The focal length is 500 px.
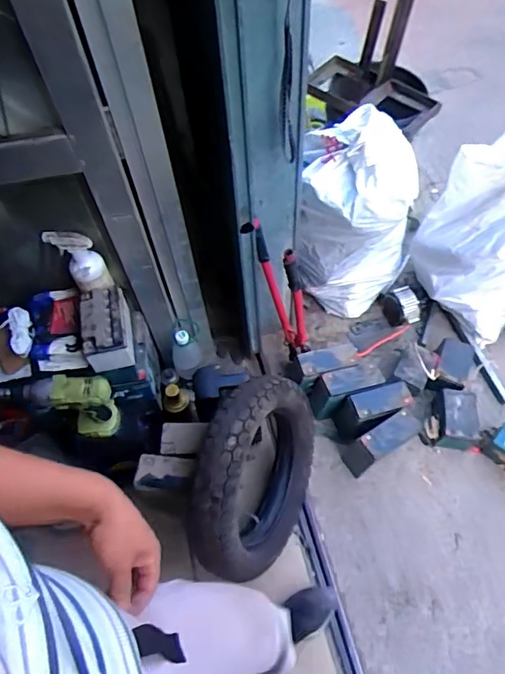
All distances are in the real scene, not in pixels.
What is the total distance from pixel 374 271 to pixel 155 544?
1.275m

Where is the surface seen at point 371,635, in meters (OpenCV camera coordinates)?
(0.288, 0.721, 1.198)

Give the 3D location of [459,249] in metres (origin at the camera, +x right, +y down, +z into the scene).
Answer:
(0.607, -0.257, 1.452)

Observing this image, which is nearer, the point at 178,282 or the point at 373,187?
the point at 178,282

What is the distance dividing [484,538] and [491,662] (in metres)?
0.291

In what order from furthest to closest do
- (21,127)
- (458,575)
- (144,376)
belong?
(458,575) → (144,376) → (21,127)

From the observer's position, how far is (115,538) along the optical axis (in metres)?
0.511

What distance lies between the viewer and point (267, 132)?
0.954m

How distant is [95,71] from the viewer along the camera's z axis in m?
0.745

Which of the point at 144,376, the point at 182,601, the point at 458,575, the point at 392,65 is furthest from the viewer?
the point at 392,65

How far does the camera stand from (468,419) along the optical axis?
1.424 metres

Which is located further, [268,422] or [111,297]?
[268,422]

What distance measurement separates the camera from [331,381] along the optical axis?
4.499 feet

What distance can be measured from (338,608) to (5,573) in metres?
1.129

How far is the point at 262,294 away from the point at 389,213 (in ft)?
1.377

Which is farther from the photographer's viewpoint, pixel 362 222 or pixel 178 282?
pixel 362 222

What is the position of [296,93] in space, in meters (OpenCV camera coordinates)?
(0.080, -0.442, 0.901)

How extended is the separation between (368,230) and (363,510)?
2.548 feet

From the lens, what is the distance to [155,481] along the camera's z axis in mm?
1052

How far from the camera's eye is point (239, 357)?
5.153 feet

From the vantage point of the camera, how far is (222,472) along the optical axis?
0.961 metres

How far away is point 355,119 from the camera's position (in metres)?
1.289

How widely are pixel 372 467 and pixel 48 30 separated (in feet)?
4.208
